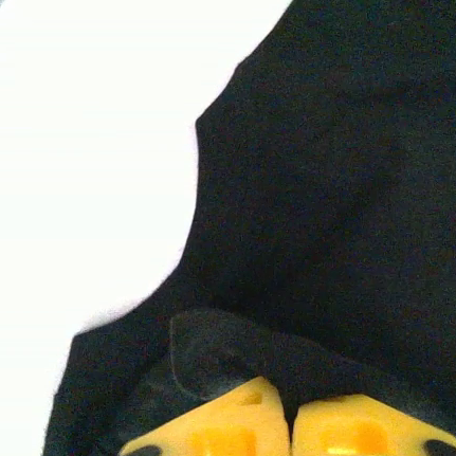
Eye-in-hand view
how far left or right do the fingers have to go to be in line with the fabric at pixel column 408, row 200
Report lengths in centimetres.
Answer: right 5.4 cm
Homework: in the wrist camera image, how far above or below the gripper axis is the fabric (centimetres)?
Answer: up 0.8 cm
